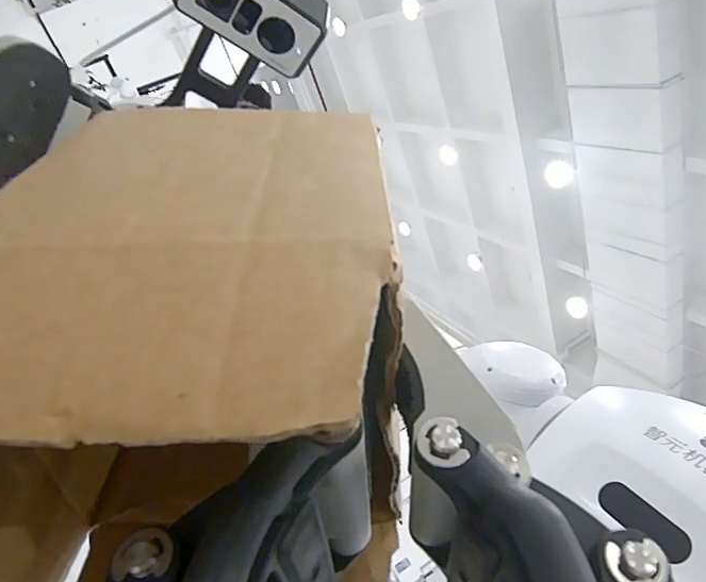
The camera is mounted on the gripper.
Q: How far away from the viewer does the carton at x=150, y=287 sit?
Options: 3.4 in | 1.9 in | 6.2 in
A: 3.4 in
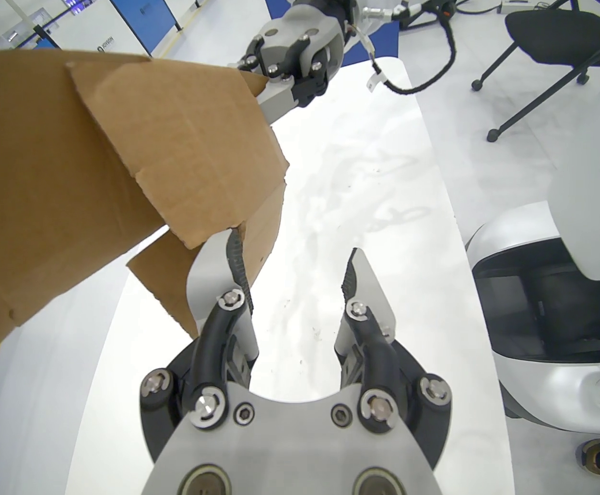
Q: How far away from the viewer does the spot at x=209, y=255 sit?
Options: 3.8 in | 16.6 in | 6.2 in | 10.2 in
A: 3.8 in
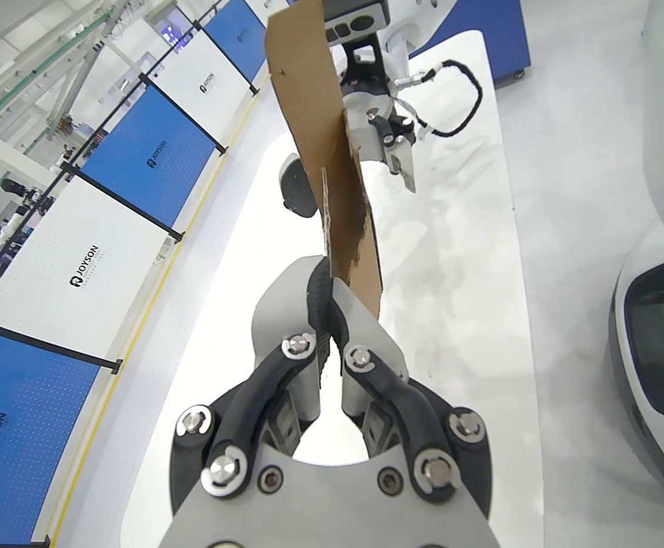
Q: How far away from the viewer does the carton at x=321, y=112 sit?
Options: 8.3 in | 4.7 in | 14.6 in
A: 4.7 in
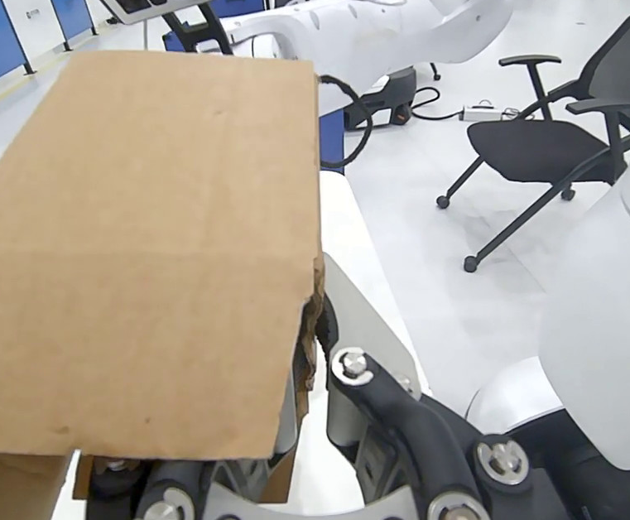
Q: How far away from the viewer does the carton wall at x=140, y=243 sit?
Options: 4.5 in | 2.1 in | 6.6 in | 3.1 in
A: 3.1 in
